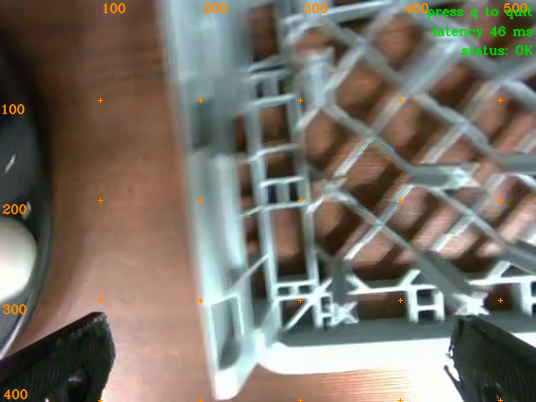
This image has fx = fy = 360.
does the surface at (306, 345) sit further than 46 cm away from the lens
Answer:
No.
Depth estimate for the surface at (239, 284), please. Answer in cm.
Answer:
17.8
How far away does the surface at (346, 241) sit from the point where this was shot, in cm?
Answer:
24.3
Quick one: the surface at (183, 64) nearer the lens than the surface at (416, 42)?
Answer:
Yes.
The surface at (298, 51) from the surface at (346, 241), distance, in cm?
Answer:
12.9
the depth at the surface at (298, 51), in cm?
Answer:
23.6
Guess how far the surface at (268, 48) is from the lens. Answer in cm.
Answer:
24.1
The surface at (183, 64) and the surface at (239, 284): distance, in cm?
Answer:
10.3
